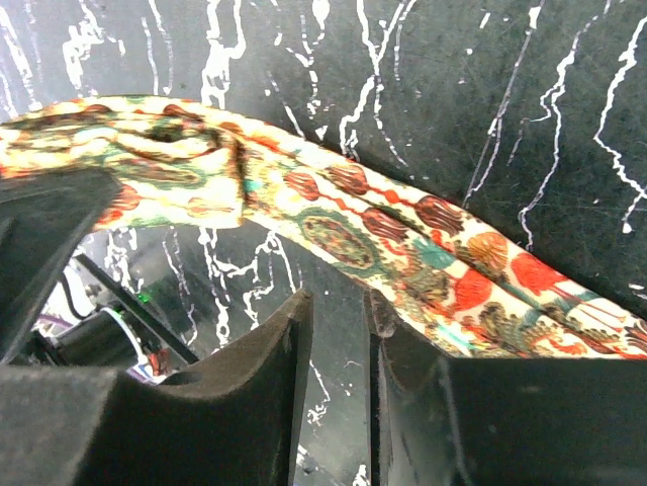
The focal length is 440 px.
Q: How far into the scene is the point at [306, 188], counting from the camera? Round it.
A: about 0.16 metres
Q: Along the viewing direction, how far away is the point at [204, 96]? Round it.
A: about 0.21 metres
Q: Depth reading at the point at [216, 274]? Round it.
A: about 0.28 metres
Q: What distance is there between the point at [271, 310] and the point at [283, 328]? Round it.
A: about 0.15 metres
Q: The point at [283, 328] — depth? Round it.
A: about 0.11 metres
